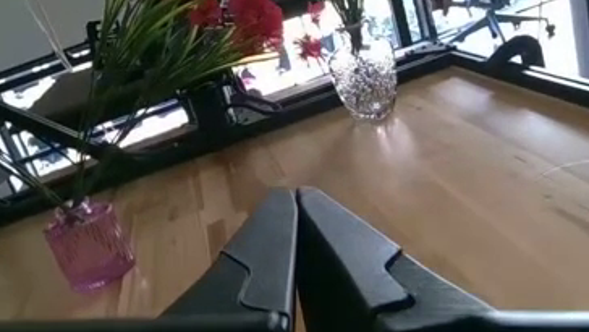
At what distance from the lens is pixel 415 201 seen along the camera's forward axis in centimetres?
48.8

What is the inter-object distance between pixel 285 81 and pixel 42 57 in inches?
106.75

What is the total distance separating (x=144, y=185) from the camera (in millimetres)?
726

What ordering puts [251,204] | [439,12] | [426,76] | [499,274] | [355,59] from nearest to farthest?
[499,274] < [251,204] < [355,59] < [426,76] < [439,12]

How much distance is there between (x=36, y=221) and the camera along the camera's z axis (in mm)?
716

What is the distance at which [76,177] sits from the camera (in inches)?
30.13

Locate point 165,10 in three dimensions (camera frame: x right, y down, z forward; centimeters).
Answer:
(-13.7, -16.5, 54.0)

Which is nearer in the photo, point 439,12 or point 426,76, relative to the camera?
point 426,76

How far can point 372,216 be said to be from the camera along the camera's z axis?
0.484 m

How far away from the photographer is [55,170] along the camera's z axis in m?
0.780

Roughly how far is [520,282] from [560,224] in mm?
70

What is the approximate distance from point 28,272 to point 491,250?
479mm

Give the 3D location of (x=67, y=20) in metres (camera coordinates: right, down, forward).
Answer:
(-1.382, -0.883, 3.029)

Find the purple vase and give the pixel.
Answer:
[89,243]

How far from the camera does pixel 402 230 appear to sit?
0.451 meters

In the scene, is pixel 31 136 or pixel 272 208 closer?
pixel 272 208

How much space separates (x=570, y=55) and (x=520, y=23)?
817 millimetres

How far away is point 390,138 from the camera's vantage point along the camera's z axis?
631mm
